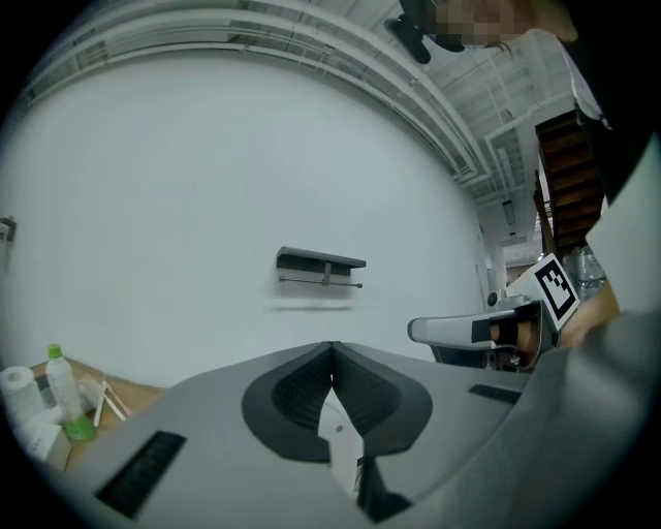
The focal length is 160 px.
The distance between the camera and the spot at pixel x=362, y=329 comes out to 584 mm.
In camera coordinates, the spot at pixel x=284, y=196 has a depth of 516 mm.
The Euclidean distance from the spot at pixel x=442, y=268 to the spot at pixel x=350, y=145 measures 1005 mm.
